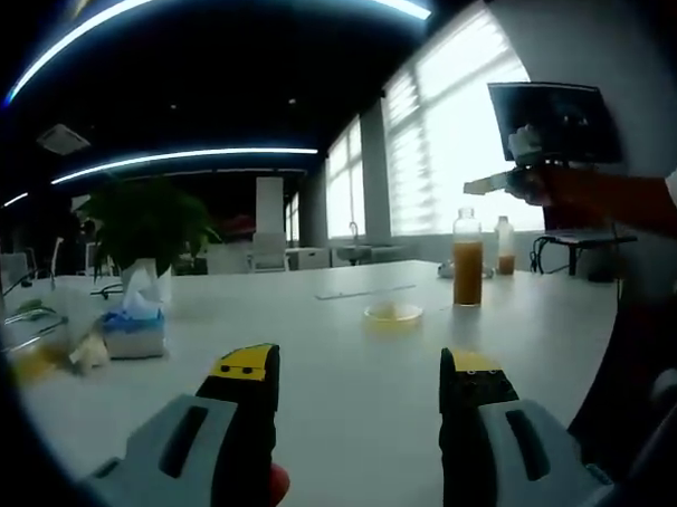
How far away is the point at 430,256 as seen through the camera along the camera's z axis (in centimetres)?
193.0

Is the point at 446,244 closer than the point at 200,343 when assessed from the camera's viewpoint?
No

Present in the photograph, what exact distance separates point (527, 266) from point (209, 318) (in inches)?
58.38

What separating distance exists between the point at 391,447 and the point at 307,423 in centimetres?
8.0

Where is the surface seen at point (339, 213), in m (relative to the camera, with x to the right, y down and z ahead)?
(0.007, -0.700, 4.139)

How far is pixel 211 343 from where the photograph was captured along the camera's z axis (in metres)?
0.353

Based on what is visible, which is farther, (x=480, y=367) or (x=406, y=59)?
(x=406, y=59)

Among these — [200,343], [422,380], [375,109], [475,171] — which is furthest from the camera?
[375,109]

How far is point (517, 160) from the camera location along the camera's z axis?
307 mm

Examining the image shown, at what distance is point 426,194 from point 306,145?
310.7 cm

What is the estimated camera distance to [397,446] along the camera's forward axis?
138mm

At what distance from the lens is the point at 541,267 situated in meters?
0.628

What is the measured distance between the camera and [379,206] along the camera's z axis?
8.975ft

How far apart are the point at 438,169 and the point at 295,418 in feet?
6.563

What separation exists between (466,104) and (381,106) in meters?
1.398

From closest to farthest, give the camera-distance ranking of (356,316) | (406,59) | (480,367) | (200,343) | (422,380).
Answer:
(480,367) → (422,380) → (200,343) → (356,316) → (406,59)

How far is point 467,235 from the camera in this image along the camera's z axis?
1.447ft

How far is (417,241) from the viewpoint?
2.100m

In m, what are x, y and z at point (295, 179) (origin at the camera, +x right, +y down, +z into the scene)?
(-1.033, -1.750, 5.352)

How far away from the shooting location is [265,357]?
0.097 meters

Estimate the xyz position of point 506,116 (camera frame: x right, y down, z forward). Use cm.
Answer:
(68.1, -56.1, 66.2)

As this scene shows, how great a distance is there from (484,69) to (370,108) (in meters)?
1.885
